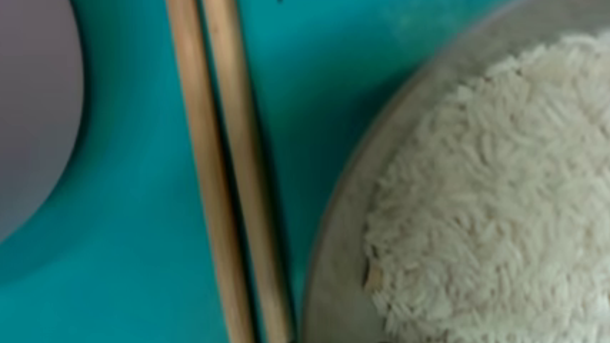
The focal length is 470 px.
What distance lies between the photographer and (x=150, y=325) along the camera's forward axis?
0.432 feet

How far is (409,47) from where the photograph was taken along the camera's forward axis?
11.2 cm

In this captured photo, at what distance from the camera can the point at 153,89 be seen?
12.1 cm

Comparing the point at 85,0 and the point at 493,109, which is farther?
the point at 85,0

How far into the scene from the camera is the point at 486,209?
0.318 feet

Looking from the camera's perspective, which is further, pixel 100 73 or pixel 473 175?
pixel 100 73

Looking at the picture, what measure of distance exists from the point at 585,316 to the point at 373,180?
0.06 meters

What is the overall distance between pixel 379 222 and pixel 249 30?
56 mm

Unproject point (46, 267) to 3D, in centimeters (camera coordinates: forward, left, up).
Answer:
(13.3, 7.2, -2.7)

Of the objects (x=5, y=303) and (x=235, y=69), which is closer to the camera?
(x=235, y=69)

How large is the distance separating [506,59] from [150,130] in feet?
0.29

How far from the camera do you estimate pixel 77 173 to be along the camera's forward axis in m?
0.13

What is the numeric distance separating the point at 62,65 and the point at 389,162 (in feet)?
0.25

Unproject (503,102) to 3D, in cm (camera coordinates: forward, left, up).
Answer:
(9.5, -4.2, 1.4)

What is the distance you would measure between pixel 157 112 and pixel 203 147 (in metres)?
0.02

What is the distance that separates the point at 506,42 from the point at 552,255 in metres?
0.05

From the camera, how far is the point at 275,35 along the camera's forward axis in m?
0.12

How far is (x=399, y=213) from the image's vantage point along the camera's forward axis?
98mm

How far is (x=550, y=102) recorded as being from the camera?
9.4 centimetres

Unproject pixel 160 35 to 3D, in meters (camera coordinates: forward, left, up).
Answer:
(0.119, 0.035, 0.033)

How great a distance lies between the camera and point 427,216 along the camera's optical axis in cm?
9.8
